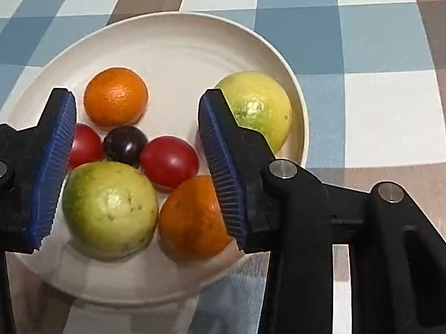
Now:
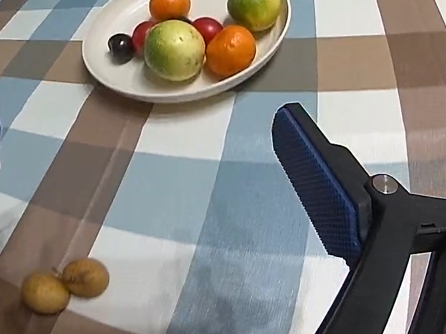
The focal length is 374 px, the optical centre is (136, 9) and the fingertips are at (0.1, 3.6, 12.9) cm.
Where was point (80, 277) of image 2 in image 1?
out of view
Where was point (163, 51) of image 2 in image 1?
[84, 229]
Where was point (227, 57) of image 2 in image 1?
[192, 238]
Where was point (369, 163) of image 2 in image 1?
out of view
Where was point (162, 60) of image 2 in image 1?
[85, 240]
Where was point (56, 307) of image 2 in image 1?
out of view
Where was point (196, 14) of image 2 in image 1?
[163, 110]
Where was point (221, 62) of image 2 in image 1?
[181, 245]
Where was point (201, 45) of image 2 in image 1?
[149, 215]
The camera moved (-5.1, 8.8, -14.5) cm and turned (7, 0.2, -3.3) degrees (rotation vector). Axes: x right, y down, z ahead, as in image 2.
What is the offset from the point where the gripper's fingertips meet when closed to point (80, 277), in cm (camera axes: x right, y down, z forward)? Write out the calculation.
Match in image 1: out of view, so can't triangulate
Estimated depth: about 16.9 cm
Right of the camera: about -3.2 cm
Down from the camera: about 15.2 cm
Offset = (right, down, depth) - fingertips = (-3.2, 15.2, 16.9) - (0.1, 3.6, 12.9) = (-3.3, 11.6, 4.0) cm
Would closing now pinch that exact spot? no
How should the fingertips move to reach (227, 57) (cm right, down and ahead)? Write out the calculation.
Match in image 1: (192, 238)
Lens distortion: too large to triangulate
Estimated depth: about 27.6 cm
Right of the camera: about 6.9 cm
Down from the camera: about 3.7 cm
Offset = (right, down, depth) - fingertips = (6.9, 3.7, 27.6) - (0.1, 3.6, 12.9) = (6.8, 0.1, 14.7) cm
Would closing now pinch that exact spot? no
